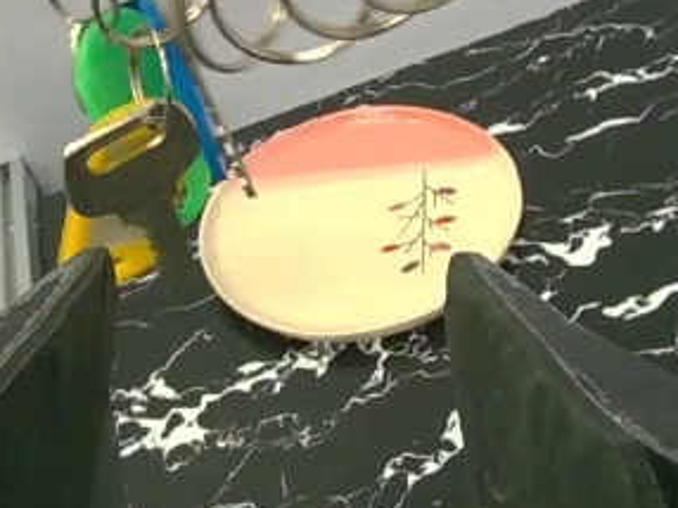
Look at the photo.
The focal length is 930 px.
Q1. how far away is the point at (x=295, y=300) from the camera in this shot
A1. 56.4 cm

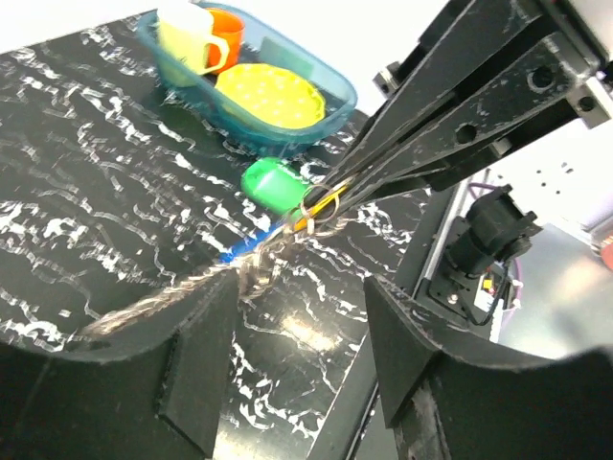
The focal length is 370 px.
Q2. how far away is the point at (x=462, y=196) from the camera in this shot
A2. 71.3 cm

